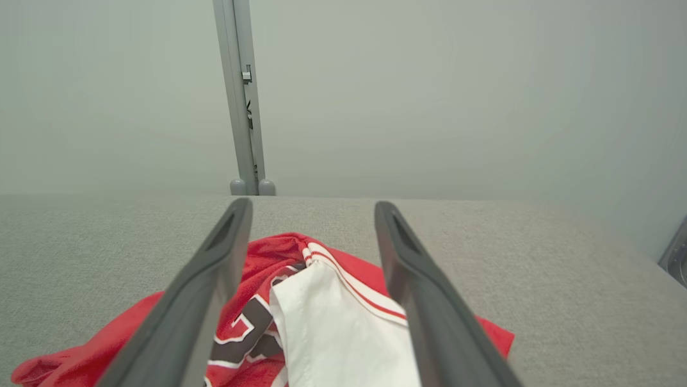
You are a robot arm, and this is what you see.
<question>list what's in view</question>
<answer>A red and white piece of clothing, two dark gripper fingers, a grey surface, a metal pole and a pale backdrop.</answer>
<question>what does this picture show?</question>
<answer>A gripper's two fingers reach over a crumpled red and white garment lying on a grey surface, with a metal pole standing behind.</answer>
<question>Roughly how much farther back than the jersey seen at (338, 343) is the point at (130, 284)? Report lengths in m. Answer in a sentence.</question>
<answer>Along the viewing axis, the point at (130, 284) lies beyond the jersey seen at (338, 343) by 0.072 meters.</answer>
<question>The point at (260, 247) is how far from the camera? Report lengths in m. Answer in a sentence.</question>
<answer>The distance from the camera to the point at (260, 247) is 0.249 meters.</answer>
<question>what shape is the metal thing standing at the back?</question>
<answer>long, straight and narrow</answer>
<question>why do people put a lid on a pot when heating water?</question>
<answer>It traps heat and steam so the water boils faster.</answer>
